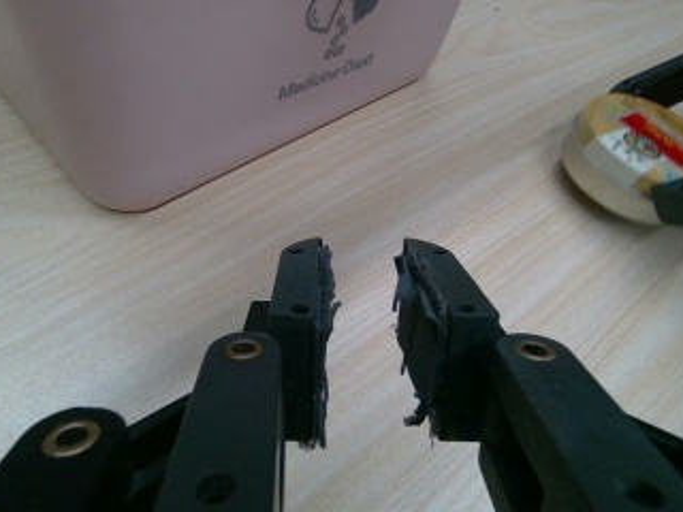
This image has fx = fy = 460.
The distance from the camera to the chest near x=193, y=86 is 14.9 cm.
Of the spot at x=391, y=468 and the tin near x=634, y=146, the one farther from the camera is the tin near x=634, y=146.
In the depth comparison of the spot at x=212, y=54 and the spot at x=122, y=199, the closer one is the spot at x=212, y=54.
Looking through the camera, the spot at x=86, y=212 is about 17.4 cm away.
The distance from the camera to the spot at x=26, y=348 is 14.2 cm.
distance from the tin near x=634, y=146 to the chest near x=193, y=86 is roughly 19.5 cm
